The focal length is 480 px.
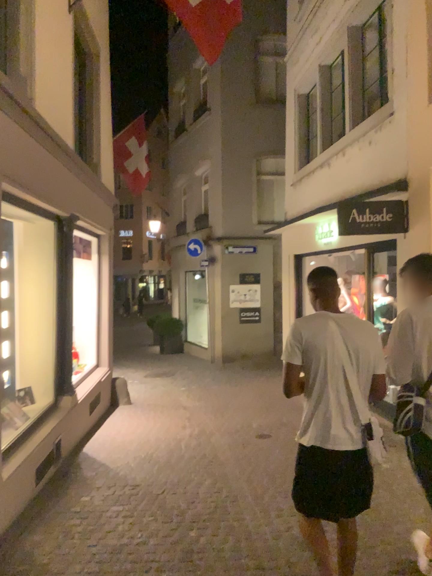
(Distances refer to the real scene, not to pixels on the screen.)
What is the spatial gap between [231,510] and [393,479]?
4.86 feet

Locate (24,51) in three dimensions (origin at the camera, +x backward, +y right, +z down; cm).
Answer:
(-388, -153, -185)

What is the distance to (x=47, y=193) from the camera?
4277mm

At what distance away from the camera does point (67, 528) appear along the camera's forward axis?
337 centimetres

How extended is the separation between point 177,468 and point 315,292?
2.86 m

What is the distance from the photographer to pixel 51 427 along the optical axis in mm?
4605

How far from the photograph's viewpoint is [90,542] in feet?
10.5

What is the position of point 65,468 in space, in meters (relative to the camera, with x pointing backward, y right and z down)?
(-4.50, -1.40, 1.74)

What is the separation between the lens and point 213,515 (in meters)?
3.63

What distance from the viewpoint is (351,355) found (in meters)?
2.31

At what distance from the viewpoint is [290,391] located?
2352mm

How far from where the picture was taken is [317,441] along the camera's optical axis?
7.64 ft

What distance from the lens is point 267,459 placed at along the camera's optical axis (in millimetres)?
4902

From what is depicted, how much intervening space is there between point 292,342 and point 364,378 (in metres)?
0.39

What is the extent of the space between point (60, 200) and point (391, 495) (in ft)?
12.9

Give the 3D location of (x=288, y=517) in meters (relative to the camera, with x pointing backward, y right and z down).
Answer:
(-3.65, 0.55, 1.78)
